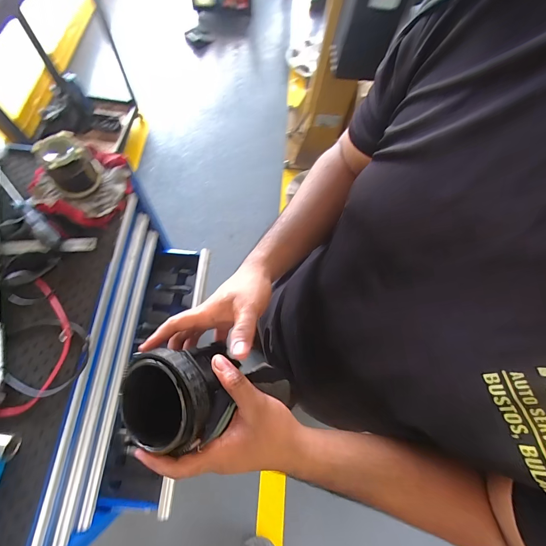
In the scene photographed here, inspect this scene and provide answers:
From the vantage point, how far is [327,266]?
0.353 metres

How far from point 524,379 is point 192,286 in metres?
0.714

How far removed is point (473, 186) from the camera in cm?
21.0

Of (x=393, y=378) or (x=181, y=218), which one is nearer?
(x=393, y=378)

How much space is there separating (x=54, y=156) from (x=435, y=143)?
0.502 metres

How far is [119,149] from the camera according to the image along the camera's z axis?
174.5 centimetres

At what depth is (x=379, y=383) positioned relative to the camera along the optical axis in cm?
28.8

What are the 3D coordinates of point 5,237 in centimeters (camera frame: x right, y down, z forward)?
(-43.4, -5.7, 45.6)

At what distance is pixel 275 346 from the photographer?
0.522 meters

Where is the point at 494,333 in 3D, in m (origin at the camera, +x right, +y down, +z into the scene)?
(0.143, 0.040, 0.203)

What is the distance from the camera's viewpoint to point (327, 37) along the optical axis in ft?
5.054

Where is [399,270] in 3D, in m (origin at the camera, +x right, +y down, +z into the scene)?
(0.106, -0.002, 0.259)

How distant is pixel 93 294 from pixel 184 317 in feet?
0.728

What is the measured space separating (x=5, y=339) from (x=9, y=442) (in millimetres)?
135

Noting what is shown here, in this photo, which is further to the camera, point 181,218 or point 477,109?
point 181,218

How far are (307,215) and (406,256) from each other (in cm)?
17.4

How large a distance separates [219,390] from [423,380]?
7.27 inches

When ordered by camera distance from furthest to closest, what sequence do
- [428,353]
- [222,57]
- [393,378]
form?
1. [222,57]
2. [393,378]
3. [428,353]

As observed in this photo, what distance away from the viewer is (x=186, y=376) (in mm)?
267

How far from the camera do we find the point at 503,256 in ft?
0.647

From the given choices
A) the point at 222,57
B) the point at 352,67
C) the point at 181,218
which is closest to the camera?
the point at 352,67

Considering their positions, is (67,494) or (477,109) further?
(67,494)

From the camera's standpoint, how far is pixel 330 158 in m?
0.430
